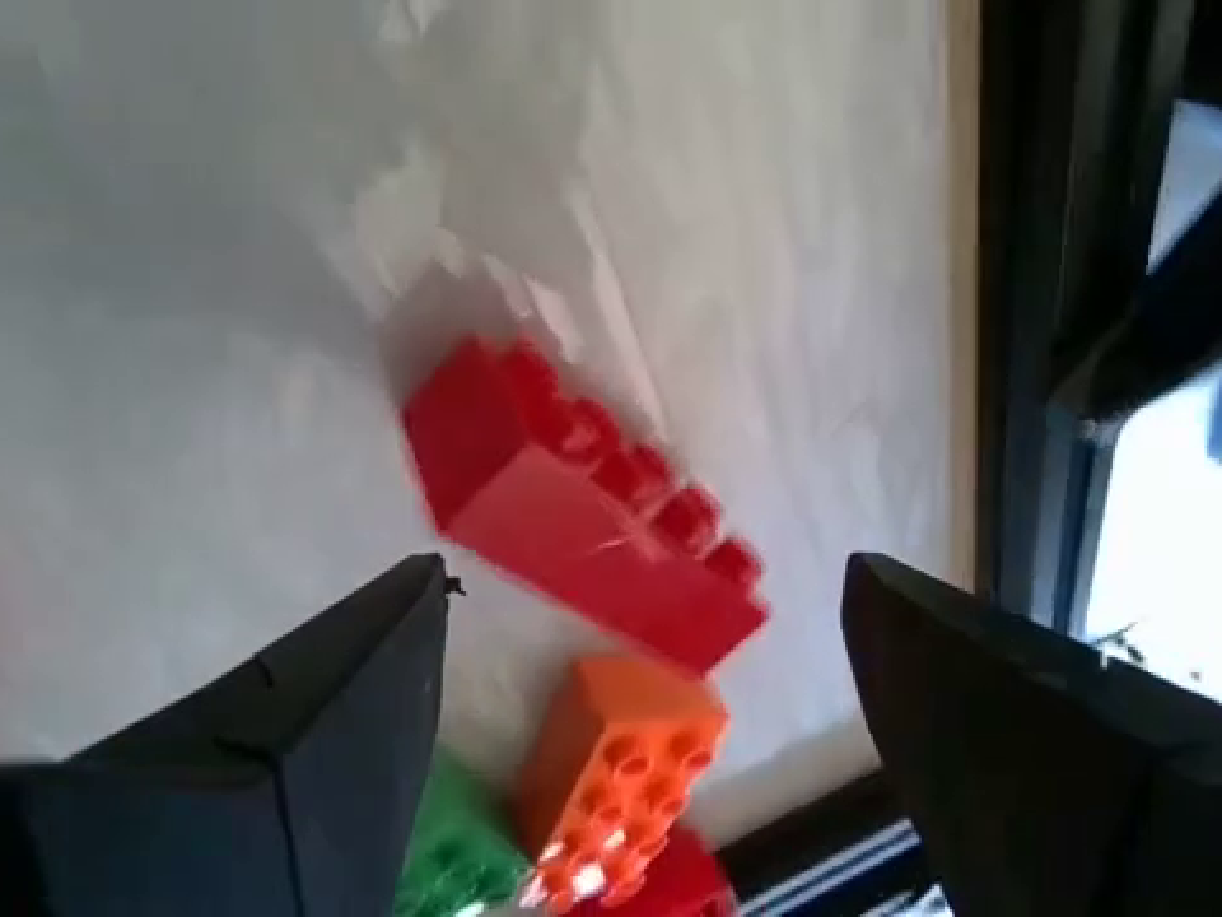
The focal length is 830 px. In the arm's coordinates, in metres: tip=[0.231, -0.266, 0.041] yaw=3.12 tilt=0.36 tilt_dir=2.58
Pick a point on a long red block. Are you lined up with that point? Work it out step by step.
Long red block: at (568, 520)
Going straight down, the gripper lands at: (596, 537)
Offset right in the image: about -0.004 m
Offset up in the image: about 0.004 m
Image right, in the arm's axes = (cos(yaw), sin(yaw)) = (cos(3.12), sin(3.12)) = (-1.000, 0.022)
Image up, in the arm's axes = (-sin(yaw), cos(yaw)) = (-0.022, -1.000)
Move = offset right * image right + offset up * image up = -0.004 * (-1.000, 0.022) + 0.004 * (-0.022, -1.000) = (0.004, -0.004) m
New position = tip + move = (0.231, -0.266) + (0.004, -0.004) = (0.235, -0.270) m
Length of the move = sqrt(0.004^2 + (-0.004)^2) = 0.006 m
Lined up (within 0.02 m)? 0.006 < 0.02, so yes
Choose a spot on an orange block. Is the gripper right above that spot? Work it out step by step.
Orange block: at (622, 750)
Going straight down, the gripper lands at: (596, 537)
Offset right in the image: about 0.016 m
Offset up in the image: about -0.073 m
Image right, in the arm's axes = (cos(yaw), sin(yaw)) = (cos(3.12), sin(3.12)) = (-1.000, 0.022)
Image up, in the arm's axes = (-sin(yaw), cos(yaw)) = (-0.022, -1.000)
Move = offset right * image right + offset up * image up = 0.016 * (-1.000, 0.022) + (-0.073) * (-0.022, -1.000) = (-0.014, 0.073) m
New position = tip + move = (0.231, -0.266) + (-0.014, 0.073) = (0.217, -0.193) m
Length of the move = sqrt((-0.014)^2 + 0.073^2) = 0.074 m
Lined up (within 0.02 m)? 0.074 >= 0.02, so no
